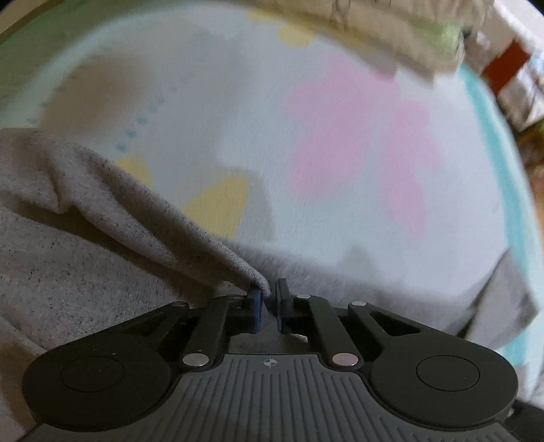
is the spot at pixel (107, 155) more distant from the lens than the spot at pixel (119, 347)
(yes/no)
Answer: yes
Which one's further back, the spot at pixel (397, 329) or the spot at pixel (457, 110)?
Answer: spot at pixel (457, 110)
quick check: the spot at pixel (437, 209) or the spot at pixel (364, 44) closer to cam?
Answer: spot at pixel (437, 209)
